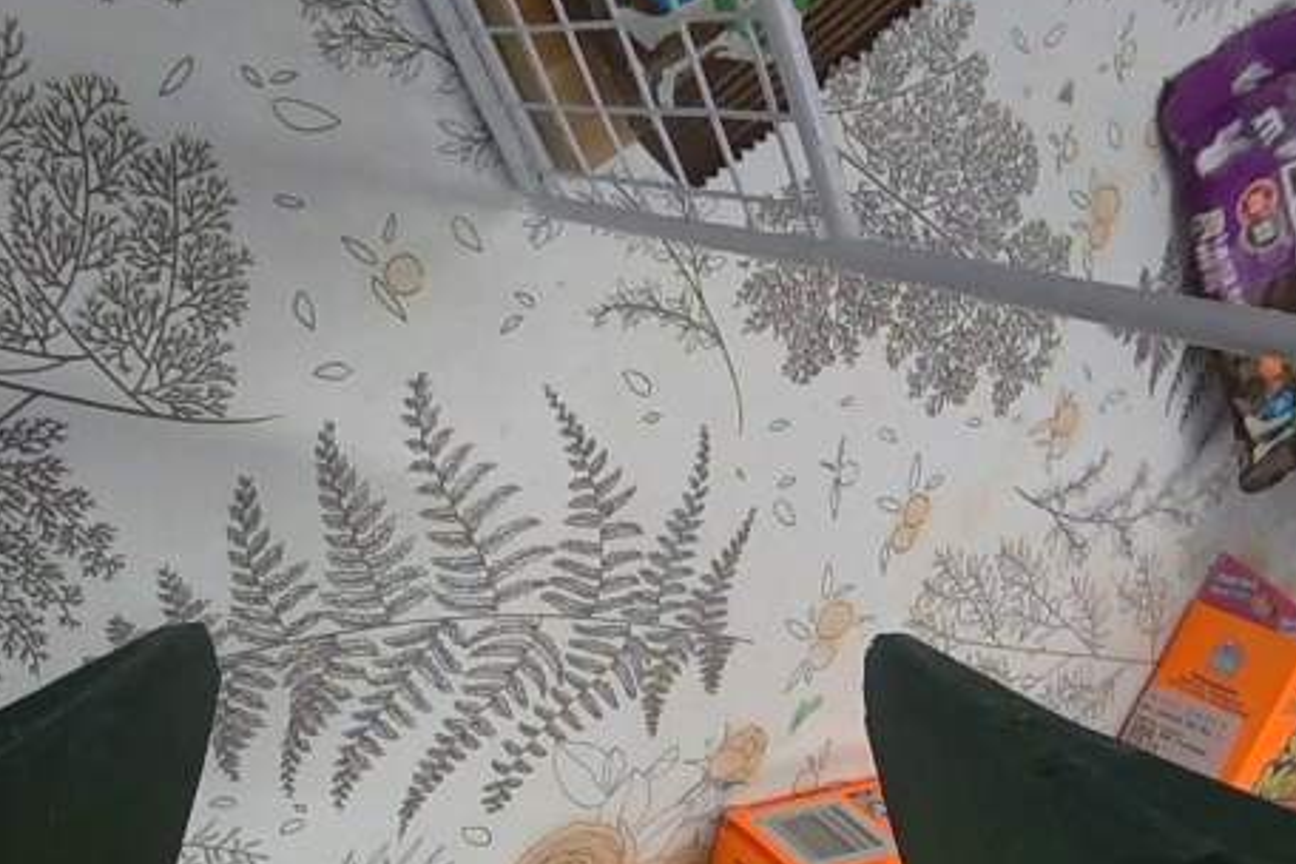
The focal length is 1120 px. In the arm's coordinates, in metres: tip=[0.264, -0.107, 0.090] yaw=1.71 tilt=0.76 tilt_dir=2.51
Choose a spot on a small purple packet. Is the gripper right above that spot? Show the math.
Small purple packet: at (1260, 140)
Going straight down, the gripper lands at: (321, 497)
Error right in the image: about 0.257 m
Error up in the image: about 0.061 m
Image right, in the arm's axes = (cos(yaw), sin(yaw)) = (cos(1.71), sin(1.71)) = (-0.139, 0.990)
Image up, in the arm's axes = (-sin(yaw), cos(yaw)) = (-0.990, -0.139)
Move = error right * image right + error up * image up = 0.257 * (-0.139, 0.990) + 0.061 * (-0.990, -0.139) = (-0.096, 0.246) m
New position = tip + move = (0.264, -0.107) + (-0.096, 0.246) = (0.168, 0.139) m
Distance to move = sqrt((-0.096)^2 + 0.246^2) = 0.264 m
Lined up (within 0.02 m)? 0.264 >= 0.02, so no
